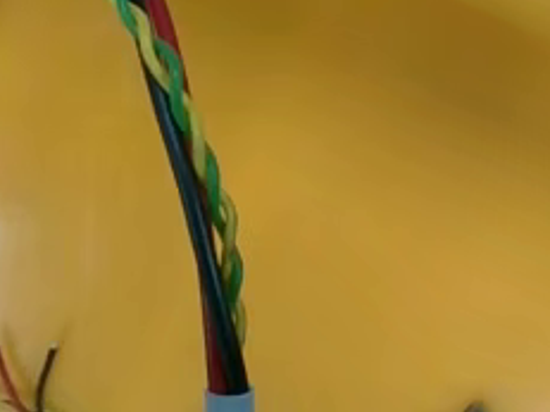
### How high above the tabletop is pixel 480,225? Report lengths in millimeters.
Roughly 0 millimeters

